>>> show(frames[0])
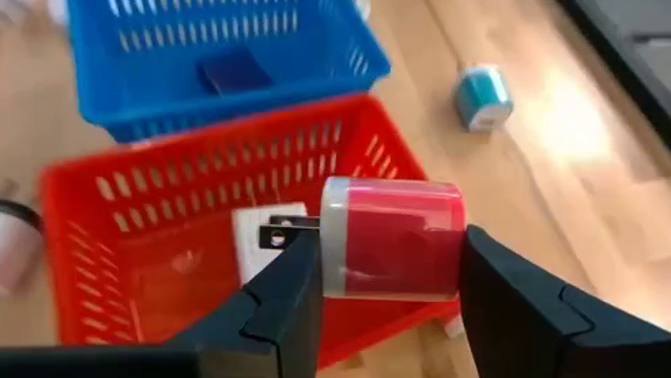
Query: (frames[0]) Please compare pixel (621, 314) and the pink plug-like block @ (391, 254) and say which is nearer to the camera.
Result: pixel (621, 314)
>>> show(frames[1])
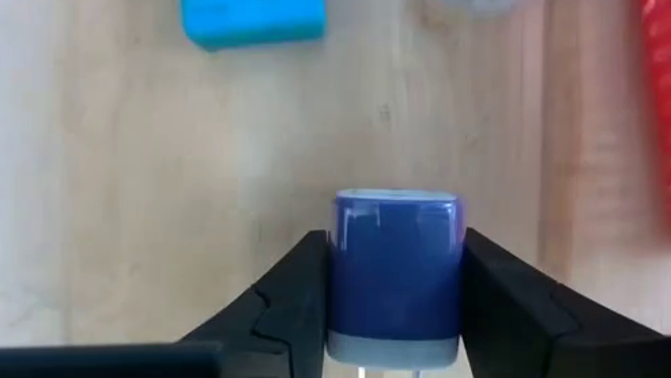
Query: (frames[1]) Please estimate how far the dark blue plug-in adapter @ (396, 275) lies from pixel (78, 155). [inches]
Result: ~3.8 in
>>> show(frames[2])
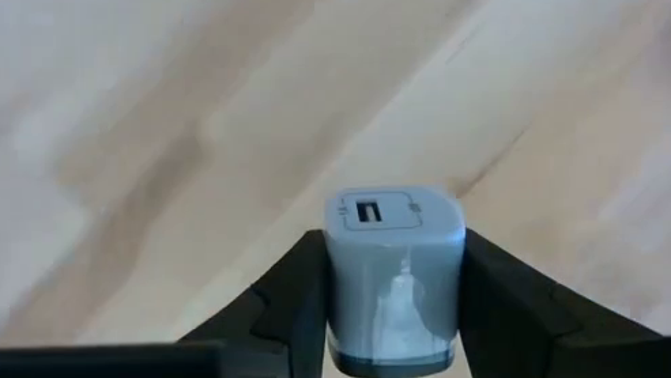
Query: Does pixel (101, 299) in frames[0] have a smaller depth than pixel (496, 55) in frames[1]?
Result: no
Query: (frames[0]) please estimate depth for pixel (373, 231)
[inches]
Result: ~4.2 in
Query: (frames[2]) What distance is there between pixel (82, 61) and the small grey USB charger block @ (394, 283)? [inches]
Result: ~5.7 in
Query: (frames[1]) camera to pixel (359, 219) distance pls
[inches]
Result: ~3.6 in
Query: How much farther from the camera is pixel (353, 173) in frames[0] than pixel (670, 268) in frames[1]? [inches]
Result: 5.0 in
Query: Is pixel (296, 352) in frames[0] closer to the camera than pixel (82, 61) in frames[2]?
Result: yes
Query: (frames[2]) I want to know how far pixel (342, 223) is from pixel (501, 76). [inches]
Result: ~4.3 in
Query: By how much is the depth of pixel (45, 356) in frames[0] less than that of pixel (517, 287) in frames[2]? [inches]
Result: 1.5 in
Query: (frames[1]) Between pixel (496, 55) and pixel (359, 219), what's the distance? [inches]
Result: ~2.8 in
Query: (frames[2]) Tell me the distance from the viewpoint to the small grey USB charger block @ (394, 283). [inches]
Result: ~3.5 in
